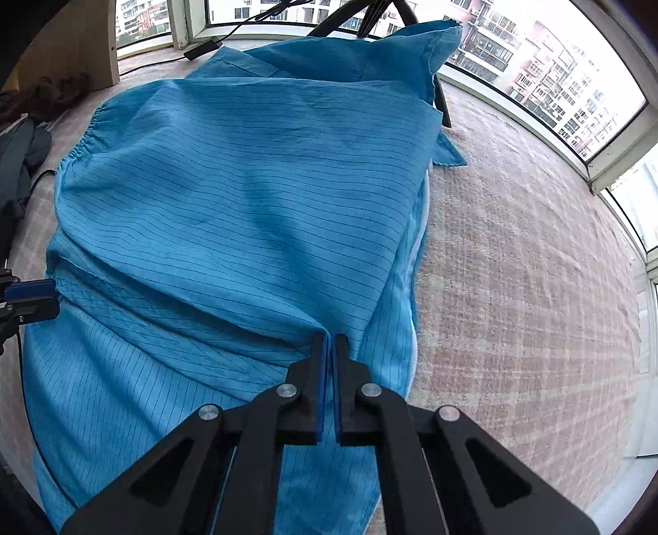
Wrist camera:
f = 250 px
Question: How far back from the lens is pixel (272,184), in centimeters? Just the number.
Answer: 15

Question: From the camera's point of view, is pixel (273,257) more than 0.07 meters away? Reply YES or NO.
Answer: YES

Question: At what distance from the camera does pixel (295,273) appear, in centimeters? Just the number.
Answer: 13

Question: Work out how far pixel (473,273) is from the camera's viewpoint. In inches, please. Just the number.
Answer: 7

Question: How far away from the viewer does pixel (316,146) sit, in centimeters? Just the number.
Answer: 16

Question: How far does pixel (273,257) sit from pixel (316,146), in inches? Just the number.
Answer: 3

